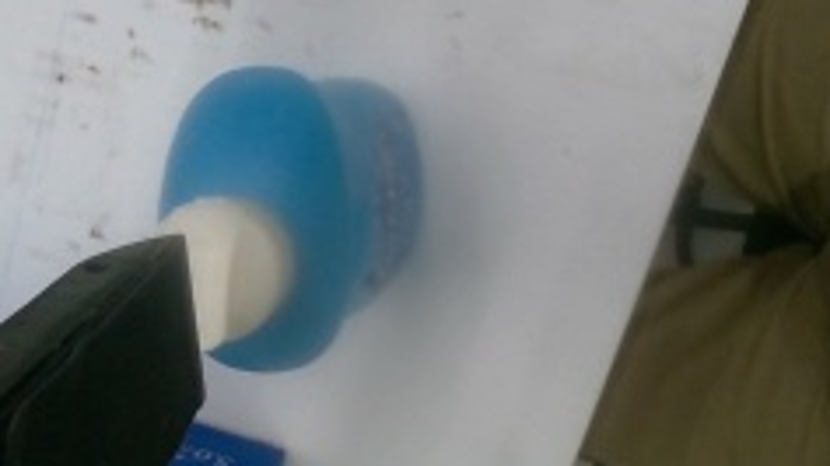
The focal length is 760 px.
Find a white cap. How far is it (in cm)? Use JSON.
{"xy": [239, 261], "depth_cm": 16.9}
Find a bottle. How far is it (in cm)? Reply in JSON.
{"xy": [292, 190], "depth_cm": 19.1}
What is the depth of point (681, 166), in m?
0.35
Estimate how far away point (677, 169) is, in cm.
35.0
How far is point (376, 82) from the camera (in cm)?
35.3
